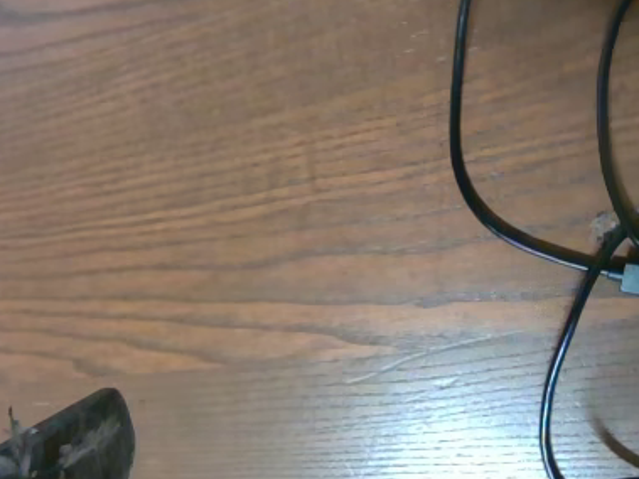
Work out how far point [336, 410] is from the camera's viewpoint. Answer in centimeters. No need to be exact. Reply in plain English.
The distance from the camera to point [336, 410] is 28 centimeters.
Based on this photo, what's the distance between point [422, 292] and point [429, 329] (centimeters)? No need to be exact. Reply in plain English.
The straight-line distance between point [422, 292] and point [429, 329] is 2 centimeters.
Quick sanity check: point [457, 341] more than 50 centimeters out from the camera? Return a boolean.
false
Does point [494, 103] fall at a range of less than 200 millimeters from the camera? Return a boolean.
false
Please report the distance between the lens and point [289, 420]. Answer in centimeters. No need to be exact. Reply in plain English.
Along the camera's viewing axis, point [289, 420] is 29 centimeters out.
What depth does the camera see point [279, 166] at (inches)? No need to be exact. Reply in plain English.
From where the picture was taken, point [279, 166] is about 11 inches away.
